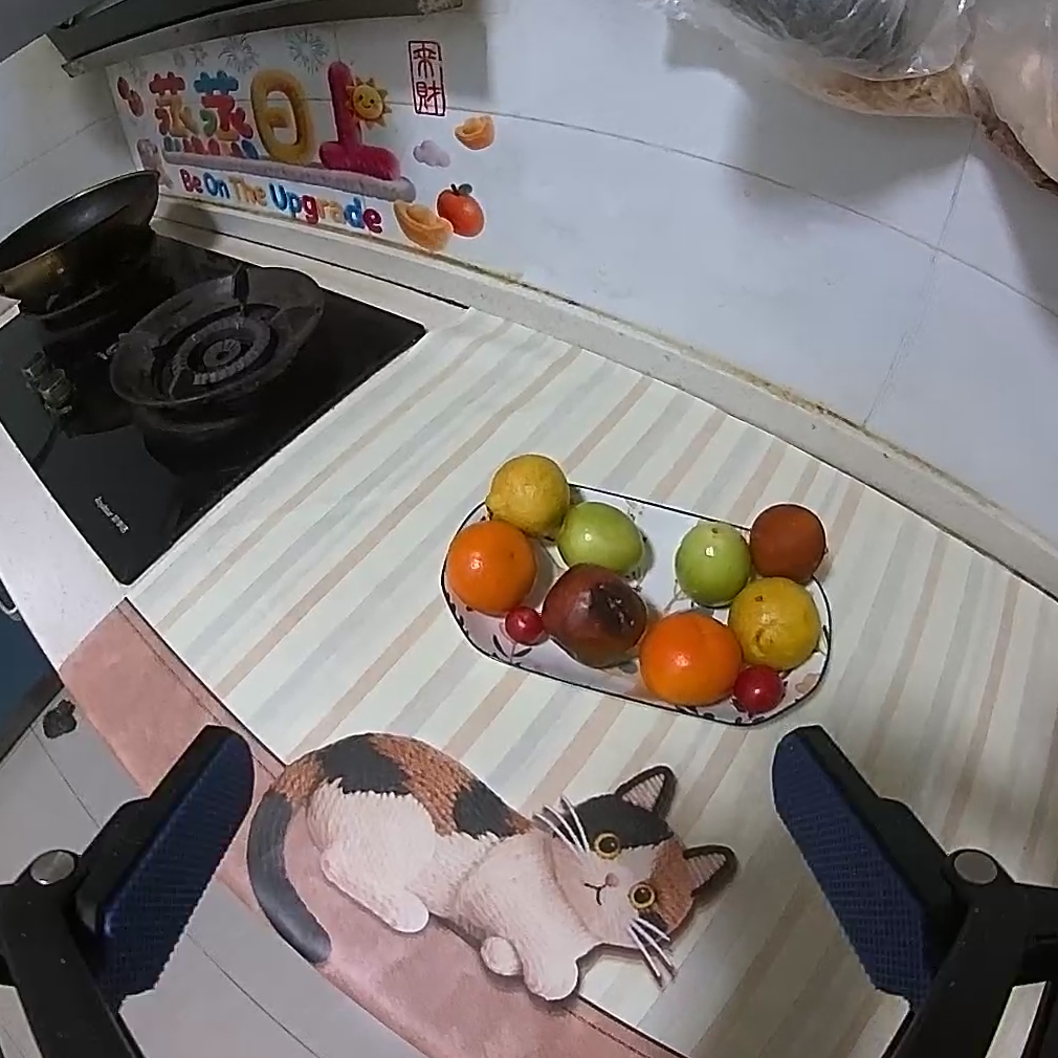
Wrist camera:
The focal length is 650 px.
**How far is the oval patterned plate near (810,682) located from the gas hob near (190,417)?
A) 59.9 cm B) 126.3 cm**
A)

**Along the viewing direction, how far away is the oval patterned plate?
A) 38.6 cm B) 70.6 cm**
A)

**Please tell me the depth of the frying pan as seen from the camera.
A) 34.4 cm B) 10.9 cm C) 61.1 cm D) 19.4 cm**
C)

**how wide the dark bruised fruit is?
A) 6.4 cm B) 13.4 cm**
A)

**Which of the gas hob and the dark bruised fruit is at the front, depth-wise?
A) the gas hob B) the dark bruised fruit**
B)

